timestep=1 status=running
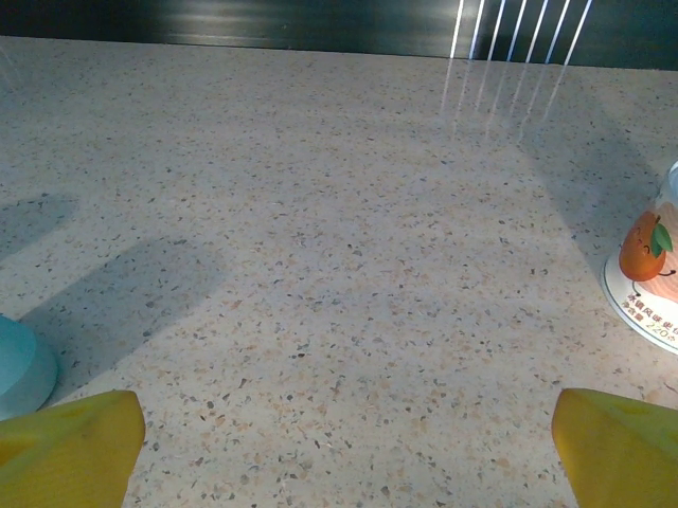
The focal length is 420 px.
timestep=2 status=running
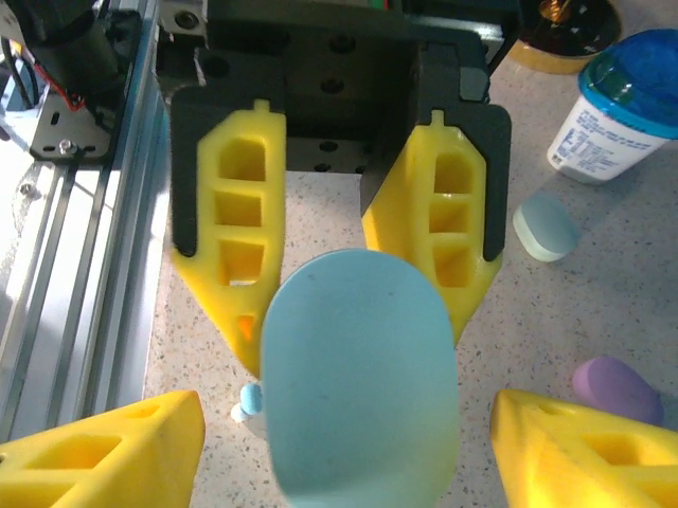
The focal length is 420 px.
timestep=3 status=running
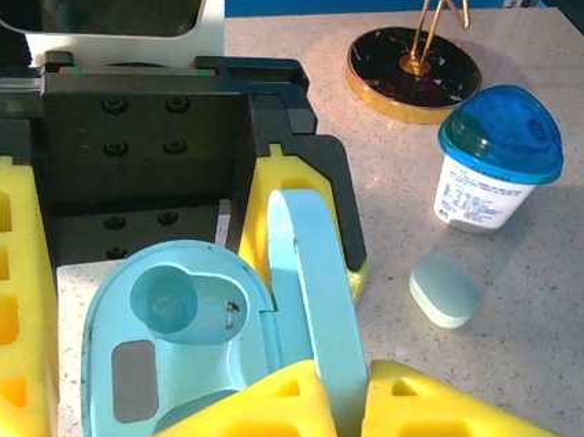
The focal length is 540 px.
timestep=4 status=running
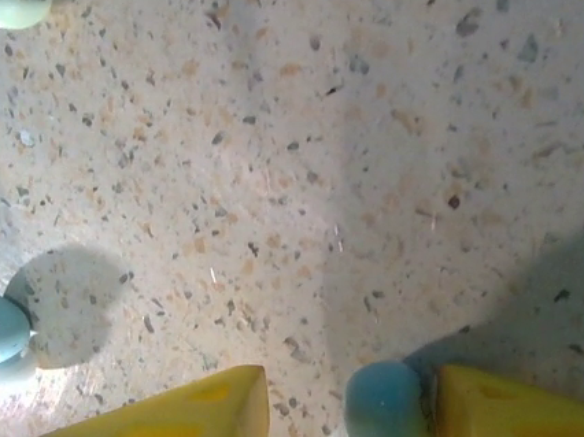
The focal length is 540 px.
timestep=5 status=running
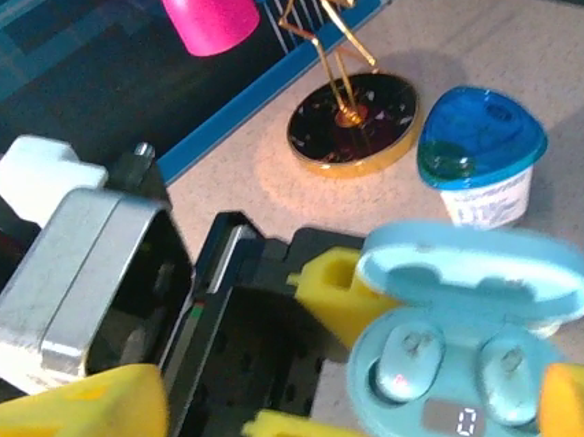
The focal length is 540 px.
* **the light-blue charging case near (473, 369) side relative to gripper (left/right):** right
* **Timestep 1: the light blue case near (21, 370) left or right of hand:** left
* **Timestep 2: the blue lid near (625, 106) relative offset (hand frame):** right 21cm; up 4cm; forward 26cm
